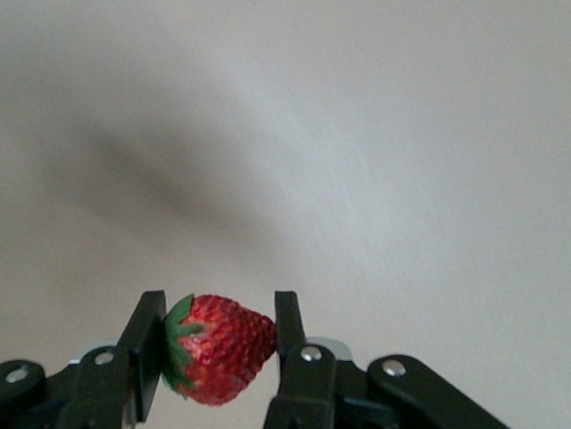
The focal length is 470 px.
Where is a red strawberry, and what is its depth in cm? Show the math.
Pixel: (219, 340)
Edges: (189, 396), (236, 302)
Apparent span = √((236 - 189)² + (396 - 302)²) = 105 px
Actual span ≈ 3.1 cm
Depth = focal length · actual span / apparent span = 470 · 3.1 / 105 = 13.9 cm
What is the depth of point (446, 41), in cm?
25.9
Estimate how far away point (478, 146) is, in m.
0.262
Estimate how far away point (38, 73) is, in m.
0.254
